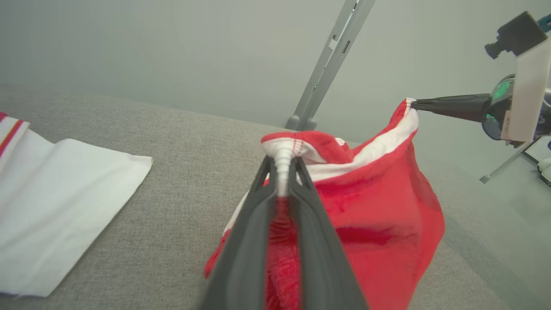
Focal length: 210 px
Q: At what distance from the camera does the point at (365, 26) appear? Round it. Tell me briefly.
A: The point at (365, 26) appears at a camera distance of 56 cm.
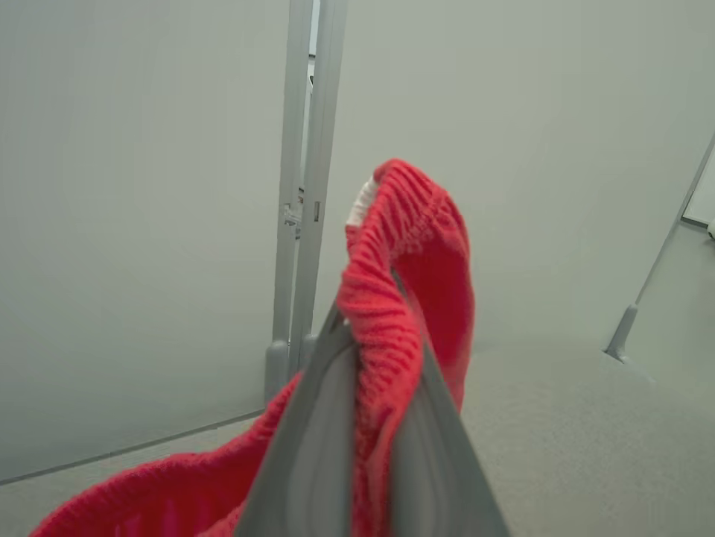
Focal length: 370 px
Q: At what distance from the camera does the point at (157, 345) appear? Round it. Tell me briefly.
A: The point at (157, 345) appears at a camera distance of 57 cm.
